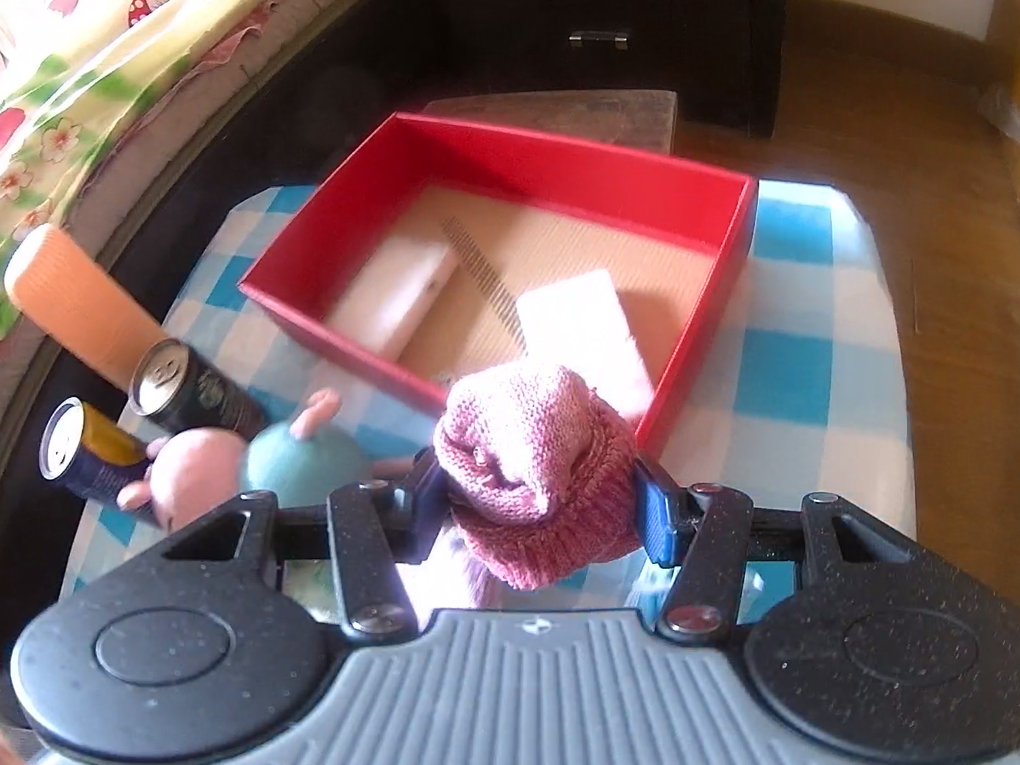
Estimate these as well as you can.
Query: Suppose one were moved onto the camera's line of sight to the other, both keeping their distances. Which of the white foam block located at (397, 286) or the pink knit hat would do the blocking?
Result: The pink knit hat
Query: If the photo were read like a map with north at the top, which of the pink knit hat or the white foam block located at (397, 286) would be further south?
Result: The pink knit hat
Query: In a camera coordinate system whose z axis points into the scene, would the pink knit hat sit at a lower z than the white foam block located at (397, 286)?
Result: Yes
